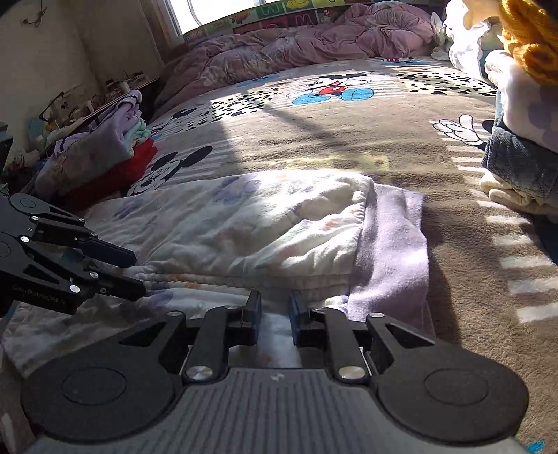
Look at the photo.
Which is at a greater distance from the camera, the spot at pixel <138, 245> or the spot at pixel <81, 80>? Return JSON.
Answer:
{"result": "spot at pixel <81, 80>"}
So how far away from us is the spot at pixel <189, 102> in this picture (centimetres)? Return JSON.
Answer:
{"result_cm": 106.9}
I need to know which is nearer the camera, the spot at pixel <299, 103> or the spot at pixel <182, 307>. Return JSON.
Answer:
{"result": "spot at pixel <182, 307>"}
What distance is there between the spot at pixel <189, 102> and the spot at pixel <452, 184> (centimetres)? Return JSON.
Answer:
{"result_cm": 119.0}
Let me know the depth of the spot at pixel <327, 129>. Answer in centimetres. Return JSON.
Answer:
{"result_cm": 36.1}
Give the depth of the spot at pixel <452, 184> relative to the camera. Answer in centimetres. Return JSON.
Answer:
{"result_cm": 21.1}
